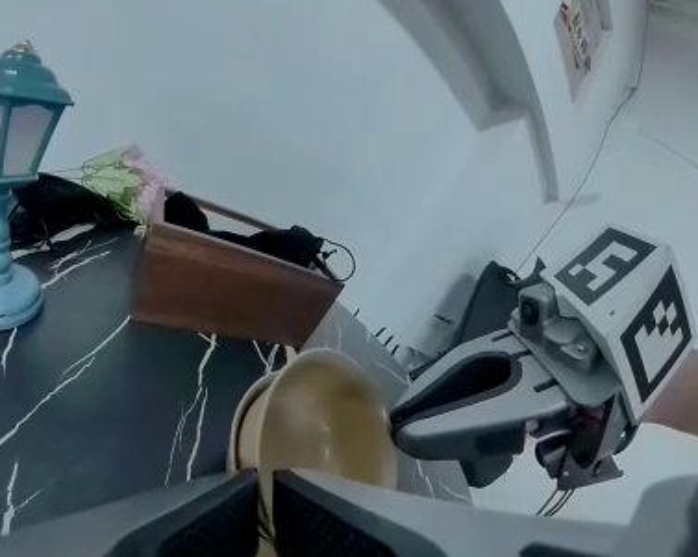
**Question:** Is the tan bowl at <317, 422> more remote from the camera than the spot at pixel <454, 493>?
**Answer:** No.

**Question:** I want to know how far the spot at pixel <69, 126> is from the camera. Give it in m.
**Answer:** 0.298 m, roughly.

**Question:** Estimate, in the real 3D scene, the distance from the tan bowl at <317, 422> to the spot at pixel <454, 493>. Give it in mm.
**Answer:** 241 mm

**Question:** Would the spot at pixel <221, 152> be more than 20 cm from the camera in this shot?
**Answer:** Yes.

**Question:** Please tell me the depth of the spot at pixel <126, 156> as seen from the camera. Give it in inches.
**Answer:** Maybe 11.8 in.

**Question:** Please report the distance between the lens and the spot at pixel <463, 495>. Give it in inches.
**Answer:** About 10.9 in from the camera.

